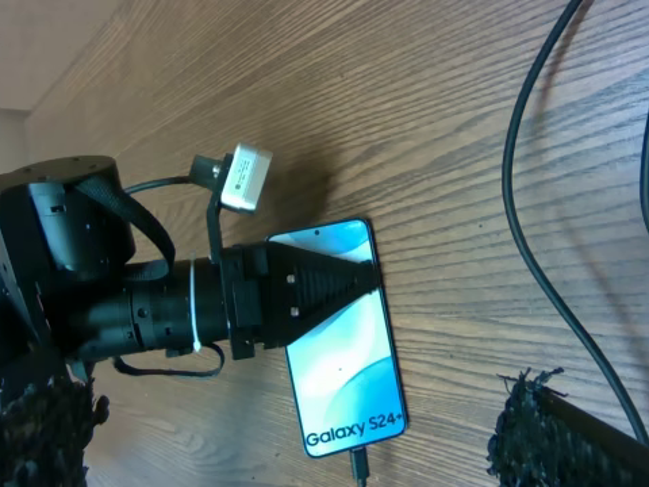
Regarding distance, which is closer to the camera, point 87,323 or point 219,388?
point 87,323

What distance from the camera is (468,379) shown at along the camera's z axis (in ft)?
0.93

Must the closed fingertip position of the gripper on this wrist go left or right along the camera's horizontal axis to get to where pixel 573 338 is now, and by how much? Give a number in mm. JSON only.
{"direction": "right", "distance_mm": 139}

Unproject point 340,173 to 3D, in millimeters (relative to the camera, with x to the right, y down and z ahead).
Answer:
(11, -52, 331)

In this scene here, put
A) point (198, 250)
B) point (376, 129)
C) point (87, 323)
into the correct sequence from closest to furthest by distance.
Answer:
1. point (87, 323)
2. point (376, 129)
3. point (198, 250)

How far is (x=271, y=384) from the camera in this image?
0.42 metres

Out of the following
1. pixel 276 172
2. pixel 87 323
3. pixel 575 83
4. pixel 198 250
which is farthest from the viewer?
pixel 198 250

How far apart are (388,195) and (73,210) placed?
0.20m

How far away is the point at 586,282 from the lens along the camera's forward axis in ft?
0.77

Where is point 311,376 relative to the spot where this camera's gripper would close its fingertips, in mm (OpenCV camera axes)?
(-4, 61, 220)

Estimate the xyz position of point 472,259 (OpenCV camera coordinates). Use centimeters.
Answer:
(9.0, 0.9, 27.3)

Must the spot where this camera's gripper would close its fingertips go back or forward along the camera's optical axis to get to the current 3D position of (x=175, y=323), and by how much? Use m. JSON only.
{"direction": "forward", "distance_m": 0.166}

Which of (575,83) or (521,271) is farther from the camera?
(521,271)

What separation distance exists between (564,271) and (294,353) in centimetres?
17.9

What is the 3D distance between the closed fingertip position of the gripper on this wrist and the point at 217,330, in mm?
182

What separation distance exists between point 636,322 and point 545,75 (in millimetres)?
132

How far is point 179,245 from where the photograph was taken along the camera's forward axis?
0.50m

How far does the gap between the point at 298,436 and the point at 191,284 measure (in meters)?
0.22

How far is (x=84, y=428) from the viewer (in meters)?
0.09

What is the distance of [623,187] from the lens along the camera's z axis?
0.714 feet

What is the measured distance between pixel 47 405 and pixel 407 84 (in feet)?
0.88

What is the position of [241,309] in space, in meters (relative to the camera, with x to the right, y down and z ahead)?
(-0.050, 0.039, 0.258)

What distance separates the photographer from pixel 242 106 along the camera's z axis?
1.292 feet

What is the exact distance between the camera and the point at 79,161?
0.822ft

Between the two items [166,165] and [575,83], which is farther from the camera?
[166,165]

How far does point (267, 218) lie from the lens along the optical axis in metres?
0.39

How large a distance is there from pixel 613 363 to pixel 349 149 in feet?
0.67
